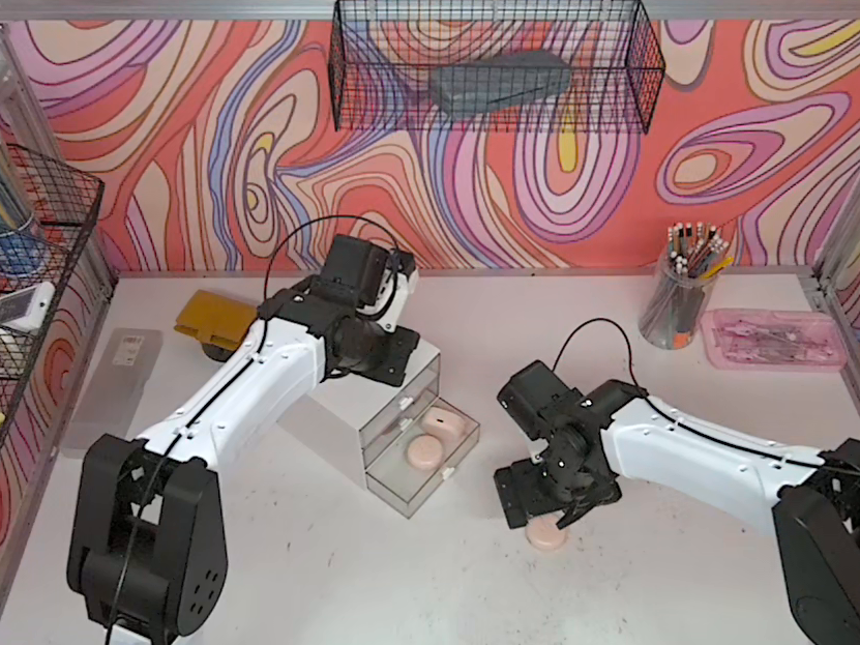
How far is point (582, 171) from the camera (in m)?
1.126
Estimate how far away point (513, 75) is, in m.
0.898
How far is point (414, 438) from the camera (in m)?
1.009
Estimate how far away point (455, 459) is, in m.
0.979
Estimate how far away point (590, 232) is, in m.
1.219
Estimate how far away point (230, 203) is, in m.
1.165
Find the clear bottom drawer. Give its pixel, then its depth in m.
(409, 451), 0.997 m
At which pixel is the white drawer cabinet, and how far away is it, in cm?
(348, 412), 88.2 cm
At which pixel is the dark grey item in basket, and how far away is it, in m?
(496, 79), 0.900 m
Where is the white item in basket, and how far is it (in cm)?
(24, 309), 74.4 cm
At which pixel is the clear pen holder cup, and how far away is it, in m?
(681, 287), 1.055 m
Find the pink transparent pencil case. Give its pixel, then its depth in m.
(734, 339), 1.139 m
